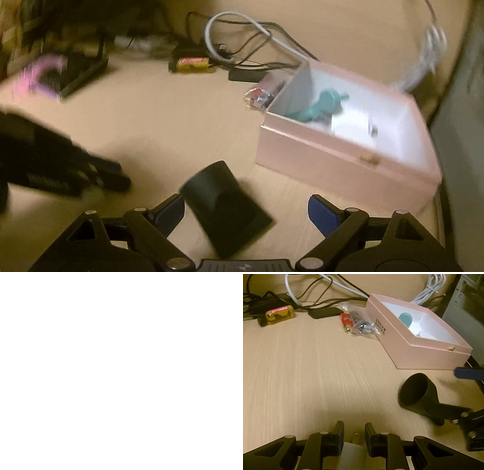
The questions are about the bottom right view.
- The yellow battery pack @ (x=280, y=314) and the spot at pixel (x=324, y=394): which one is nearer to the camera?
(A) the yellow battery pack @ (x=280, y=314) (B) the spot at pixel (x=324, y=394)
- (B) the spot at pixel (x=324, y=394)
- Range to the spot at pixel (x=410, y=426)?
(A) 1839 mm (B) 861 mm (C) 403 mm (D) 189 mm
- (D) 189 mm
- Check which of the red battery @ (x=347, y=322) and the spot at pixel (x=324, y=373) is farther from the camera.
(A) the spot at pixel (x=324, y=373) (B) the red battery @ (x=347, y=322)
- (B) the red battery @ (x=347, y=322)
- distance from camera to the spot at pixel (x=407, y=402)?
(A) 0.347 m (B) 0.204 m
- (B) 0.204 m
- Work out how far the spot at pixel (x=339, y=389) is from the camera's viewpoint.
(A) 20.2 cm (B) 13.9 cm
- (A) 20.2 cm
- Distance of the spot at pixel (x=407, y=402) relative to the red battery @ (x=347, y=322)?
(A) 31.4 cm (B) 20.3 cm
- (B) 20.3 cm
